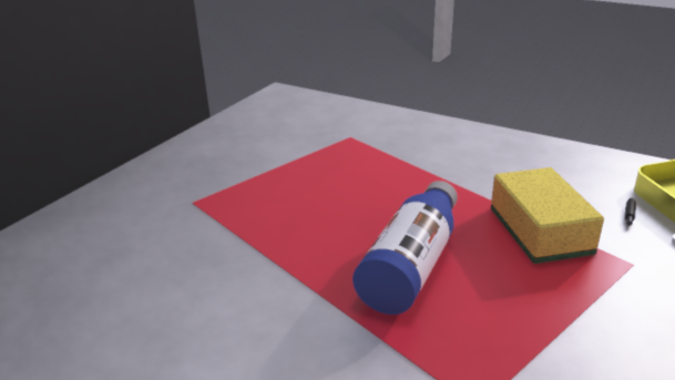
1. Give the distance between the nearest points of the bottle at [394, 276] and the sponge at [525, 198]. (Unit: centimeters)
4.0
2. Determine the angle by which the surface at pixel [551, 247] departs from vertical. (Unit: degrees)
0
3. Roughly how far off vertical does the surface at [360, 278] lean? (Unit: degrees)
0
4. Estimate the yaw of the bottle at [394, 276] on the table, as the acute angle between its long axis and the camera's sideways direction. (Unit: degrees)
64
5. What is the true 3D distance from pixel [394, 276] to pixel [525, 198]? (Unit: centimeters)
16.1
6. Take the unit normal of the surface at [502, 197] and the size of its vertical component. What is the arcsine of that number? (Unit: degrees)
0
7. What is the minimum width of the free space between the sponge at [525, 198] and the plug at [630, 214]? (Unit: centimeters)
4.9
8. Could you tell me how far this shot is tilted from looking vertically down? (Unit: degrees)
60
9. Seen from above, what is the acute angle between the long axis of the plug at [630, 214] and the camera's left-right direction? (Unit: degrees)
65
